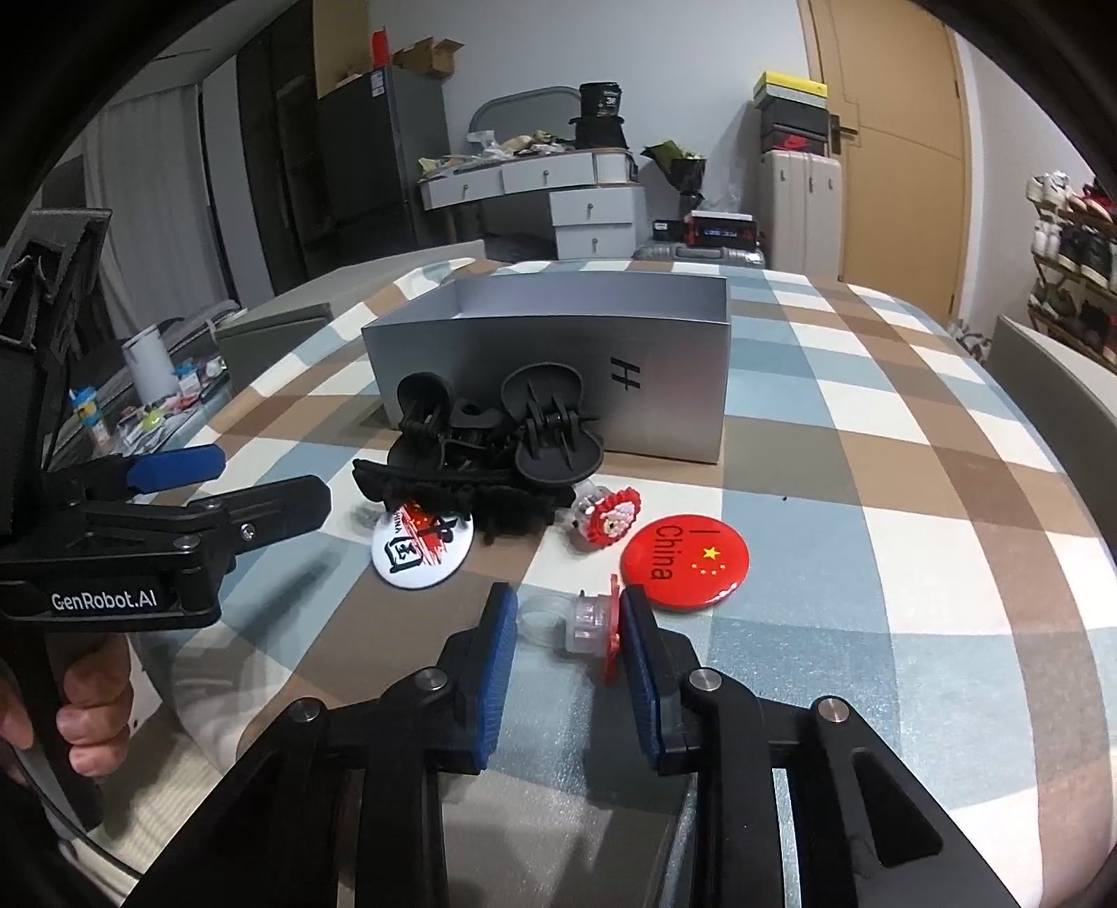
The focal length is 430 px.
What's the minimum gripper opening that fits around the red round badge at (688, 559)? Use cm. 4.3 centimeters
Tell me the distance between the white badge at (417, 550) and the red round badge at (688, 559). Use cm. Roughly 9.5 centimeters in a straight line.
Pick the farther one: the red round badge at (688, 559) or the shallow grey box at (646, 339). I'd go with the shallow grey box.
